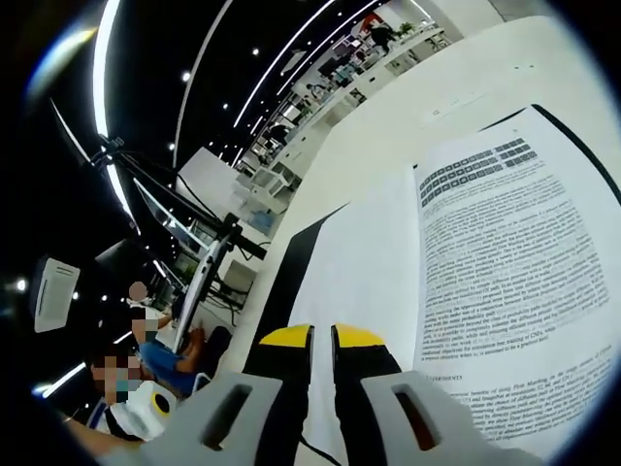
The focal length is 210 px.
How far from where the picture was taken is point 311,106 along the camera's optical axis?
16.147 feet

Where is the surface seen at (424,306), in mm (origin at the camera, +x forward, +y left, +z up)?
(121, -72, -47)

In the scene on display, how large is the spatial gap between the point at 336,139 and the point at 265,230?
115.89 inches

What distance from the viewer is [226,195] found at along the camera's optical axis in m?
3.909

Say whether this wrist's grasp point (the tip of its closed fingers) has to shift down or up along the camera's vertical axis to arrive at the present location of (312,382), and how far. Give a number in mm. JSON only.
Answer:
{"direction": "down", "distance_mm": 76}

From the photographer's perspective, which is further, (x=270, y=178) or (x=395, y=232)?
(x=270, y=178)

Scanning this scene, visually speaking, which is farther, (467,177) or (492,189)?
(467,177)

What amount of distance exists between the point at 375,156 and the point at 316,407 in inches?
14.77

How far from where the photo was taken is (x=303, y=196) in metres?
0.563

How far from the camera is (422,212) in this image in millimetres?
170

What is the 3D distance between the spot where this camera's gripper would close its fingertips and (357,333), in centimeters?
3.6

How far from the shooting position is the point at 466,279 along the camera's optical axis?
0.345 ft

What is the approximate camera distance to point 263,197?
3302mm

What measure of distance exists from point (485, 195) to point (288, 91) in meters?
6.329

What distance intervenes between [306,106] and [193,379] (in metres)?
6.130

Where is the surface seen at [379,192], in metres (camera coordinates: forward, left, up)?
(0.253, -0.079, 0.058)

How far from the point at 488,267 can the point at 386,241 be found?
0.107 m

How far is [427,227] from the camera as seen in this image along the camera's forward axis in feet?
0.511

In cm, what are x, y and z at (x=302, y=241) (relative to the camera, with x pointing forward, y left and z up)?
(38.3, 3.1, -0.7)

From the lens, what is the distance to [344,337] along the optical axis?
0.092 m

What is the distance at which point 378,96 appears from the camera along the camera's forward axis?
610 mm

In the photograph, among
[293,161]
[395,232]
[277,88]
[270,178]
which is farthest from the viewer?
[277,88]

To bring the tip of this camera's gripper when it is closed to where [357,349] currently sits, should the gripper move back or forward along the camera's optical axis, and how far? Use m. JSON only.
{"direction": "back", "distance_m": 0.044}

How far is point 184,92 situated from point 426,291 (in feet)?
11.362

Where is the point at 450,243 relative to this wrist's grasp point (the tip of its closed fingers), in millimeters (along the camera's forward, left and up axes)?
(4, -94, 58)

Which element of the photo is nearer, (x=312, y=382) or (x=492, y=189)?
(x=492, y=189)

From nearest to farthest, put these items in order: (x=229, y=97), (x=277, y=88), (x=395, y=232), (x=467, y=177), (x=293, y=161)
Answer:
1. (x=467, y=177)
2. (x=395, y=232)
3. (x=293, y=161)
4. (x=229, y=97)
5. (x=277, y=88)
